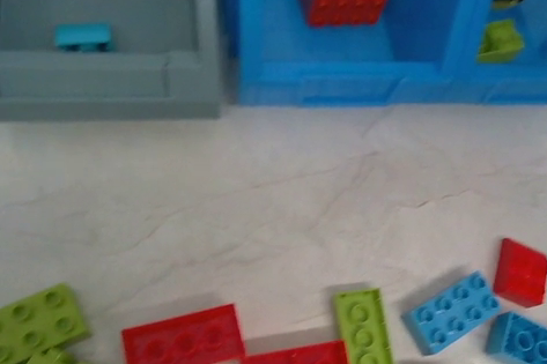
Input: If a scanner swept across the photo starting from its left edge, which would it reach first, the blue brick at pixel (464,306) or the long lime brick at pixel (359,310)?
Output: the long lime brick
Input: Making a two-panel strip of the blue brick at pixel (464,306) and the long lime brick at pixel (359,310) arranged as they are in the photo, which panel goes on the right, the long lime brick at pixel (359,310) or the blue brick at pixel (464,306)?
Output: the blue brick
